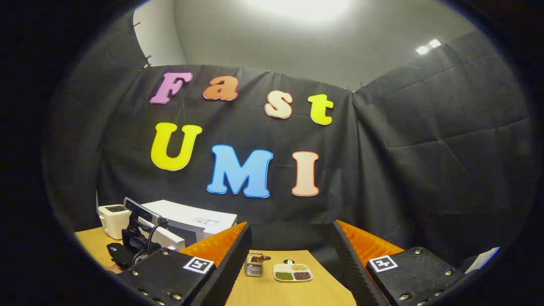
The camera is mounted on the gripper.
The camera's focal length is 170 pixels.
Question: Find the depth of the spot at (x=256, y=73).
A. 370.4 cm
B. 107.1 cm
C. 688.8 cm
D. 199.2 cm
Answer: B. 107.1 cm

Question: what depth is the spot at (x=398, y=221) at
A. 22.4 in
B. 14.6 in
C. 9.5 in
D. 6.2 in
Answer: A. 22.4 in

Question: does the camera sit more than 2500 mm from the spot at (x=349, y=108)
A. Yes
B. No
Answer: B. No

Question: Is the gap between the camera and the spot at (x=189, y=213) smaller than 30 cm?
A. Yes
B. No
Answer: B. No

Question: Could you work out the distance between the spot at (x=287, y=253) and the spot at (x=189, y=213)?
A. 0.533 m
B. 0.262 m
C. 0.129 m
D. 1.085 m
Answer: A. 0.533 m

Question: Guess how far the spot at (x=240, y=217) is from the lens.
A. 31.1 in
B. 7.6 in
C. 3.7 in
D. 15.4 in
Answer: A. 31.1 in

